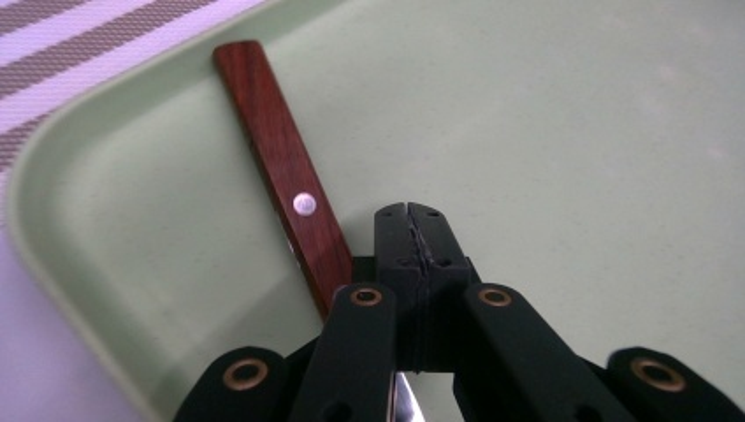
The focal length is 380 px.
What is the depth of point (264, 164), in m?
0.113
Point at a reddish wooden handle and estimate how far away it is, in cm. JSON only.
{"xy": [280, 166], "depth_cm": 11.3}
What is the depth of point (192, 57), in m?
0.119
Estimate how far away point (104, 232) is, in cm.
10.2
